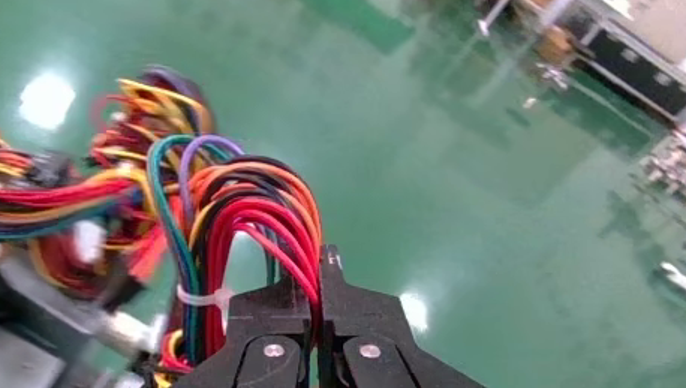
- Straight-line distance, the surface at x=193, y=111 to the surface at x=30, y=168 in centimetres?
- 11.4 cm
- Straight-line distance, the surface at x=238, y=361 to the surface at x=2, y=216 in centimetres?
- 22.7 cm
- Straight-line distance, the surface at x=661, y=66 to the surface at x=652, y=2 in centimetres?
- 47.4 cm
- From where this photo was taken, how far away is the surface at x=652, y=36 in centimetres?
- 534.8 cm
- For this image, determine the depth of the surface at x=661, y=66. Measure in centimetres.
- 531.0 cm
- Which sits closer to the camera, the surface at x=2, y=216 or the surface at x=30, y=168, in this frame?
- the surface at x=2, y=216
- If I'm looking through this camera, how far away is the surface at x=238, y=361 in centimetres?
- 11.5 cm
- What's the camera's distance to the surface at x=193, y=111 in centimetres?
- 32.5 cm
